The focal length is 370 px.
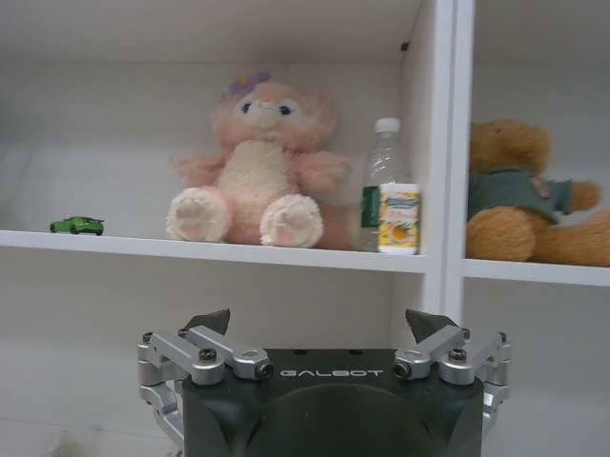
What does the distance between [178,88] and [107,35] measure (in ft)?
0.429

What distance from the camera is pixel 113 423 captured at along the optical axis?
654 mm

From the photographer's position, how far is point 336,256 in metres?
0.390

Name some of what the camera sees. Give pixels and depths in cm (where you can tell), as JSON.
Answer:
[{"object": "clear water bottle", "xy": [383, 180]}, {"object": "pink plush bear", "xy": [254, 167], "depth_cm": 50.9}]

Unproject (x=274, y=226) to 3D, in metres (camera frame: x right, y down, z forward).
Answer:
(-0.030, -0.007, 0.425)

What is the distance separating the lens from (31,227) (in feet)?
2.263

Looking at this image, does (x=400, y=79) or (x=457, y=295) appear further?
(x=400, y=79)

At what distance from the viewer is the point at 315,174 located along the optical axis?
0.517 metres

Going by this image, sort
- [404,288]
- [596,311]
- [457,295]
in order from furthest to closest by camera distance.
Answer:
[596,311], [404,288], [457,295]

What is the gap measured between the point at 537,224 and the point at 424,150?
193mm

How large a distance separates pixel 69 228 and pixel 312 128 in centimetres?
35.9

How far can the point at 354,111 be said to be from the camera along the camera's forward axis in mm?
634

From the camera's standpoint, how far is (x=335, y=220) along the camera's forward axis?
0.598 meters

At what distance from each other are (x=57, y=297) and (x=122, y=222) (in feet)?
0.603

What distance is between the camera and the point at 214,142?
657 mm

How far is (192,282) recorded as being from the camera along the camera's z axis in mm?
651

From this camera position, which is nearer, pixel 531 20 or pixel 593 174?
pixel 531 20

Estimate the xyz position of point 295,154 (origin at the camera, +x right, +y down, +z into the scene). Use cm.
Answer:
(-0.7, -11.3, 54.6)
